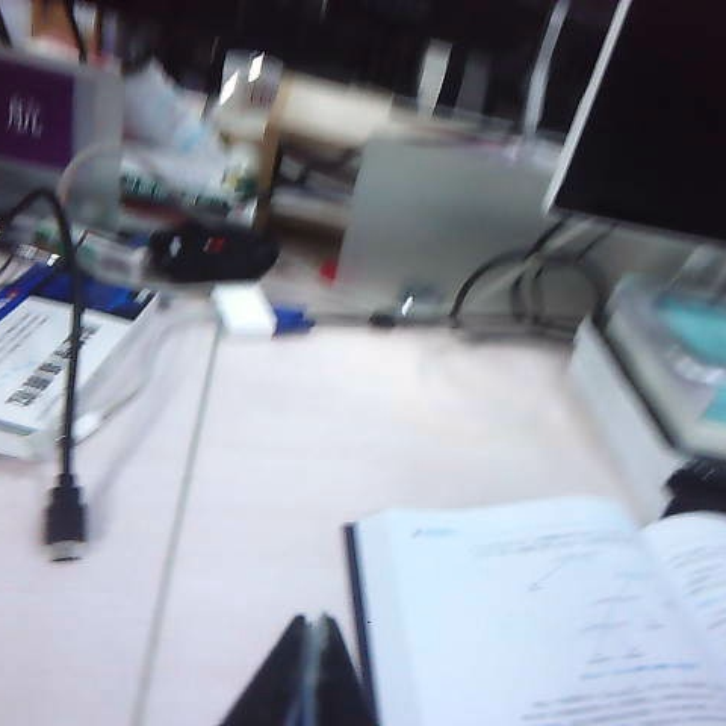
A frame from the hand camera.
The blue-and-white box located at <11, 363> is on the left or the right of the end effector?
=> Left
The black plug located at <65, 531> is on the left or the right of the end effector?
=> Left
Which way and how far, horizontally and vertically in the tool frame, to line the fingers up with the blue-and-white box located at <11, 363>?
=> Left by 0.227 m / down by 0.132 m
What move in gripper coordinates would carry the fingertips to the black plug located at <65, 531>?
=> Left by 0.156 m / down by 0.170 m / forward by 0.205 m
